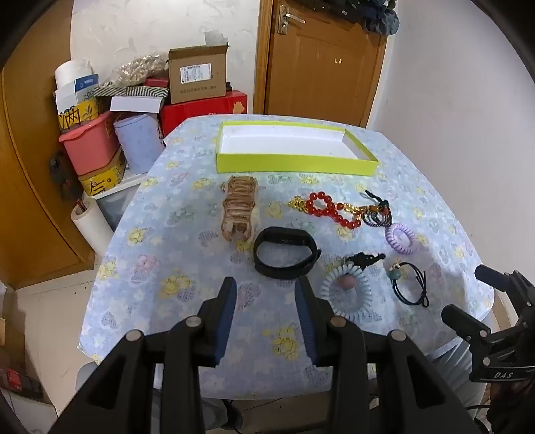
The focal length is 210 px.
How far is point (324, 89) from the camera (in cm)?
99.7
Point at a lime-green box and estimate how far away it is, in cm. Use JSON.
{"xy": [247, 145], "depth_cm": 36.7}
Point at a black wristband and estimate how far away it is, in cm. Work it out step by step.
Position in the image: (277, 235)
Endpoints: (253, 249), (318, 257)
Size in pixels = √((318 - 253)² + (257 - 249)²) = 65 px
Real size ≈ 6.6 cm
Distance = focal length · real size / size in pixels = 210 · 6.6 / 65 = 21.3 cm
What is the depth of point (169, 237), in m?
0.213
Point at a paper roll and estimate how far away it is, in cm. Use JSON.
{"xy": [90, 222], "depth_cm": 59.3}
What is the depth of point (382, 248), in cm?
22.3
